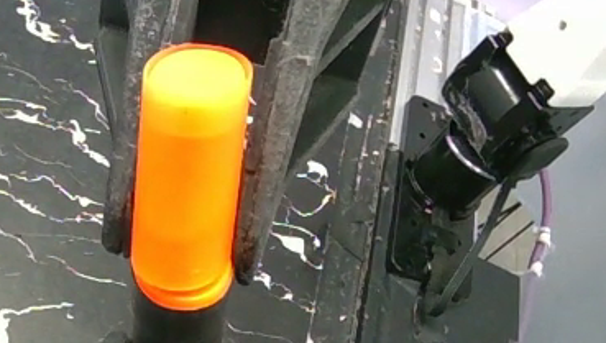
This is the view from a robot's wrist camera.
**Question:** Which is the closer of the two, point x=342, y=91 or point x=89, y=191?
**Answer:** Point x=342, y=91

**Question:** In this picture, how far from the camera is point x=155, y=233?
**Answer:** 0.10 metres

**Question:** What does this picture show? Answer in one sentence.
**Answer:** A bright orange cylinder sits between two dark gripper fingers, with a black surface with white veins behind it and black and white mechanical parts on the right.

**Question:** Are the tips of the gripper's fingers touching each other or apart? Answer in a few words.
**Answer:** They are apart.

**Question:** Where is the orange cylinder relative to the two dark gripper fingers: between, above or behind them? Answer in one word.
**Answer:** Between

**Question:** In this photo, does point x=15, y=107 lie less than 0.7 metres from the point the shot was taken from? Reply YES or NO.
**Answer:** YES

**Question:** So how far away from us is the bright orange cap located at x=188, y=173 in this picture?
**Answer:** 0.10 metres

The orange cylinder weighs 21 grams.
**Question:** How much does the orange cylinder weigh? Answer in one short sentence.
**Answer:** It weighs 21 grams.

